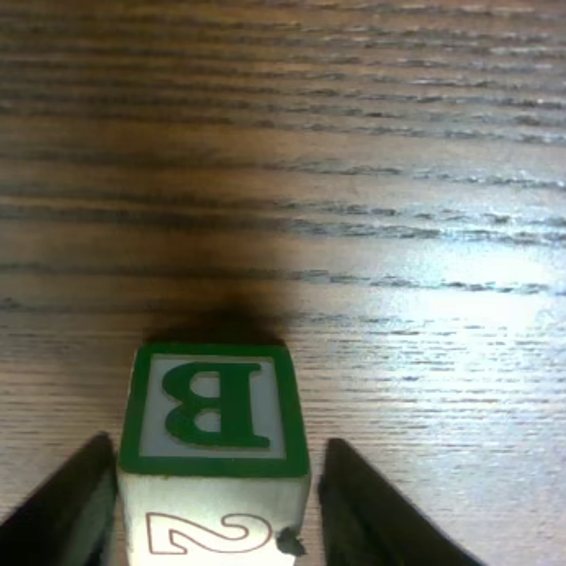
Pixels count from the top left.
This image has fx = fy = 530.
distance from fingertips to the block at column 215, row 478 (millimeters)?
15 millimeters
